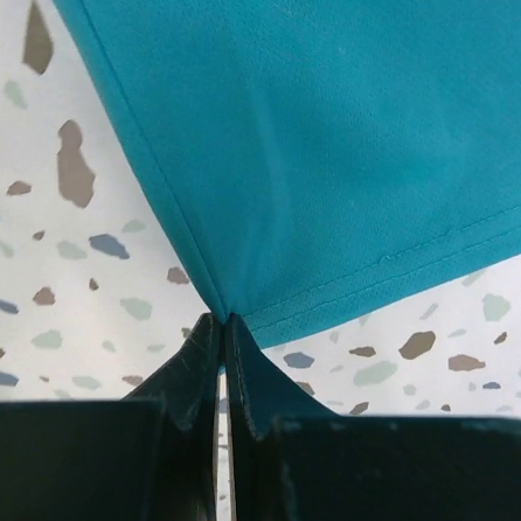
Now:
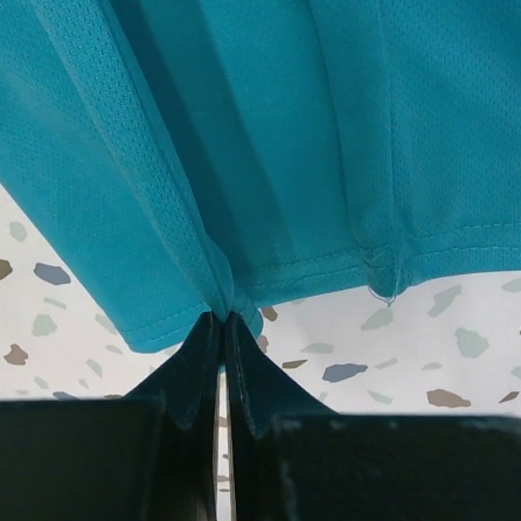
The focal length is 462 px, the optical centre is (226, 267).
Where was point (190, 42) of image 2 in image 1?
out of view
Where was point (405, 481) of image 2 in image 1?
on the gripper
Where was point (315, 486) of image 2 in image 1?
on the gripper
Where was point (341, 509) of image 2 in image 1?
on the gripper
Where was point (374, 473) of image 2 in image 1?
on the gripper
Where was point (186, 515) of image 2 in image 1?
on the gripper
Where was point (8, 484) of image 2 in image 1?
on the gripper
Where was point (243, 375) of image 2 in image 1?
on the gripper
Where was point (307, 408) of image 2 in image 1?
on the gripper
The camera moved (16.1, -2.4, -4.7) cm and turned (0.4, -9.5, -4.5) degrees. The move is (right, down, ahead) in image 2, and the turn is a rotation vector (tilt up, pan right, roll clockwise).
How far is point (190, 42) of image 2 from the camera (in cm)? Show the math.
Same point in image 1: out of view, so can't triangulate
Depth by eye ≈ 12.5 cm
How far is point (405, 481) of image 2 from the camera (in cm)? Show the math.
Same point in image 1: it moves with the camera, so can't triangulate
Depth by eye ≈ 3.0 cm
